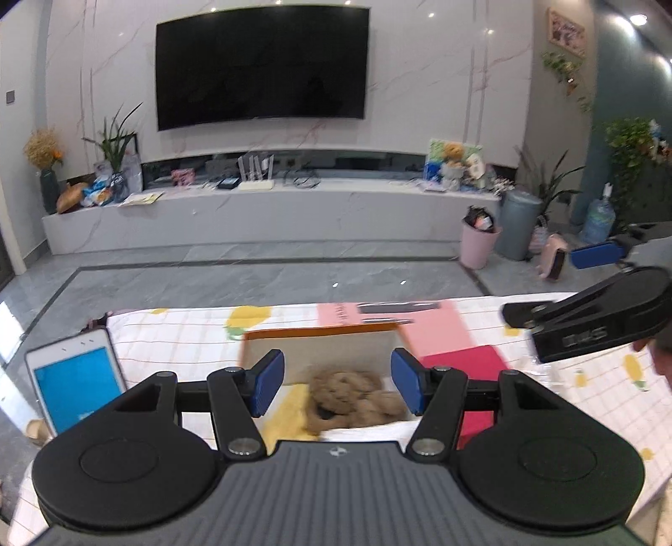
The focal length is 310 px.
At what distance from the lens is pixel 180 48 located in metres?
1.198

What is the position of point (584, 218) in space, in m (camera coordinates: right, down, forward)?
(2.211, -0.559, 2.132)

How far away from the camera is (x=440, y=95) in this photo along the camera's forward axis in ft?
5.220

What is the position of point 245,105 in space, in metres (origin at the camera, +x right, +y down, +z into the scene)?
(-0.494, -0.947, 1.456)

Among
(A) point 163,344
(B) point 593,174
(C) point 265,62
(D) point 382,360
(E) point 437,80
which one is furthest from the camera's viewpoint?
(B) point 593,174

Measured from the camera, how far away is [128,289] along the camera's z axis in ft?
4.296

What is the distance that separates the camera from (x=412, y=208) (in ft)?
5.636

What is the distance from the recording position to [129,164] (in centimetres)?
156.1

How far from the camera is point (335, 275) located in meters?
1.475

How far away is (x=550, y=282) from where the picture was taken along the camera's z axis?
4.974 feet

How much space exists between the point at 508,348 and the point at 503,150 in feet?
6.015

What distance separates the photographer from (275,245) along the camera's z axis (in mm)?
1704

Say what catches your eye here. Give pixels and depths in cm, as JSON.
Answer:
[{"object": "lit phone", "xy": [77, 384], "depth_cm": 25.7}, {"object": "long low cabinet", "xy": [269, 214], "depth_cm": 165.5}, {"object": "brown plush toy", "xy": [353, 397], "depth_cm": 37.1}, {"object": "dark television", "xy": [262, 67], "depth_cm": 134.7}]

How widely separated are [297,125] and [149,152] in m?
0.956

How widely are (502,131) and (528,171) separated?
0.364 meters

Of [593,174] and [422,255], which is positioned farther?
[593,174]

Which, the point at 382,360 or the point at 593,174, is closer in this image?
the point at 382,360

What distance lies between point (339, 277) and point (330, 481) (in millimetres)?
1417
